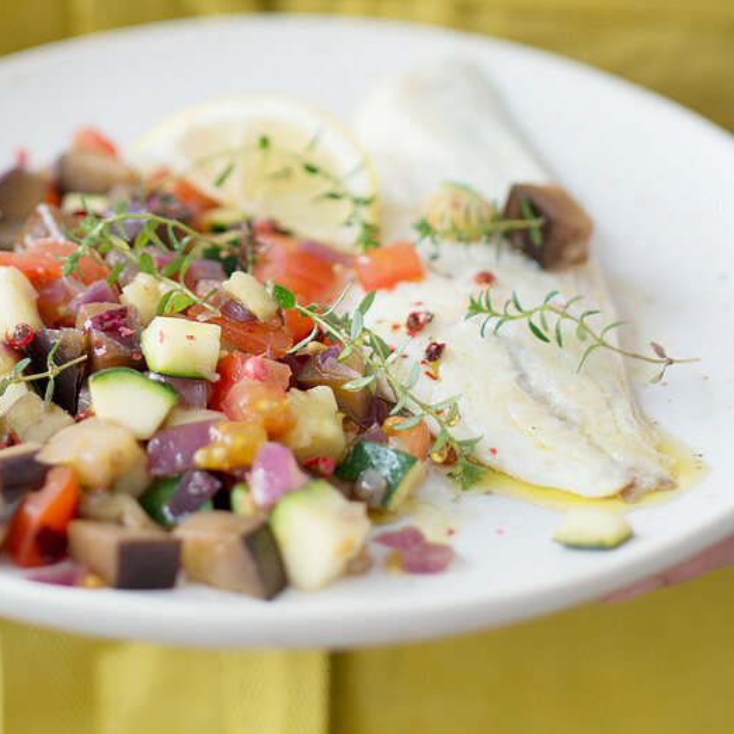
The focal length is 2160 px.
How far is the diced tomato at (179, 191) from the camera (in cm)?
61.7
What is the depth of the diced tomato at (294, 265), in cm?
58.9
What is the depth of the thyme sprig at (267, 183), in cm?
62.4
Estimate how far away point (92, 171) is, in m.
0.616
